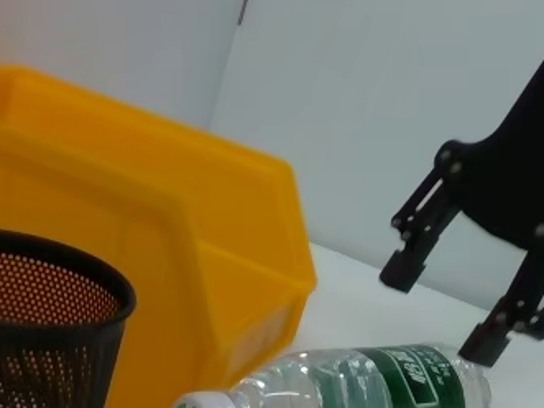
<question>The surface at (129, 84) or the surface at (89, 375), farther from camera?</question>
<answer>The surface at (129, 84)</answer>
<question>what is distance of the surface at (94, 278) to the camera
Give it in cm.</question>
<answer>Around 36.9 cm</answer>
<question>Could you estimate how far the surface at (168, 46) is from the camera in cm?</question>
<answer>Around 77.6 cm</answer>
<question>Is the surface at (459, 311) more than 50 cm from where the picture was taken? Write 1 for yes and 0 for no.</question>
<answer>1</answer>
<question>Check whether the distance from the camera to the surface at (281, 272) exceeds 100 cm. Write 1 for yes and 0 for no.</question>
<answer>0</answer>
